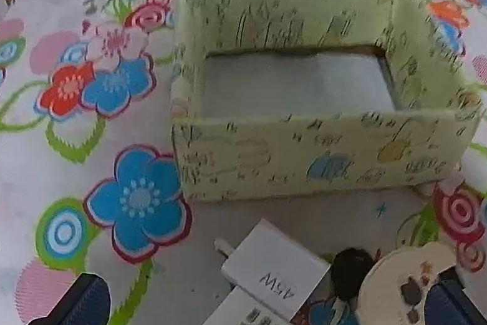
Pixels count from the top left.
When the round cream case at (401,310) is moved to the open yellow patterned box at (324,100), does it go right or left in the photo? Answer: left
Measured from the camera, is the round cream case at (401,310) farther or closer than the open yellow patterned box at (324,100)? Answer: closer
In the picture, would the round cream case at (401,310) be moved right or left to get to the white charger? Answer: left
